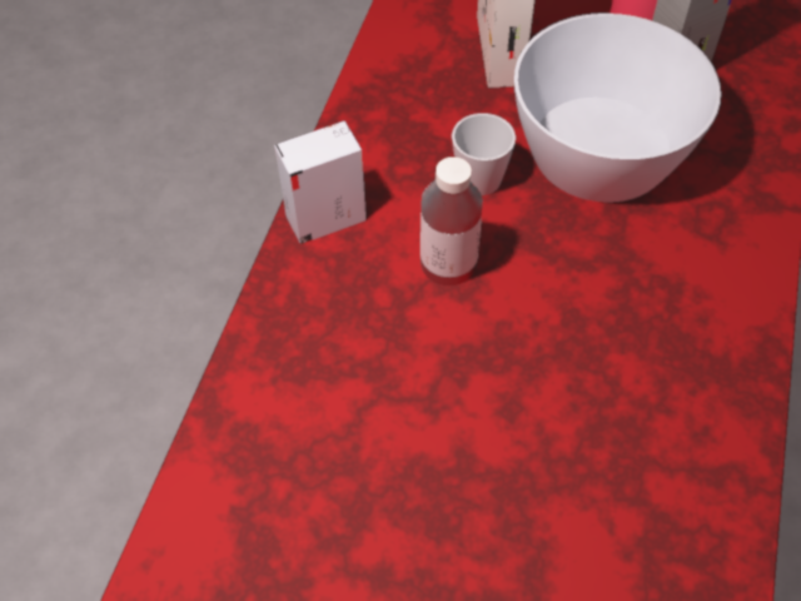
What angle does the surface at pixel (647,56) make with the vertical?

15°

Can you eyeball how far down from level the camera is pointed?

56°

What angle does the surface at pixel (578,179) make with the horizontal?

72°

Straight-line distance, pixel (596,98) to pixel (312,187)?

14 in

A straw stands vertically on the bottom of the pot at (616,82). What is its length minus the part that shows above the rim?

4 in

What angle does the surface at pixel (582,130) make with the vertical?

90°

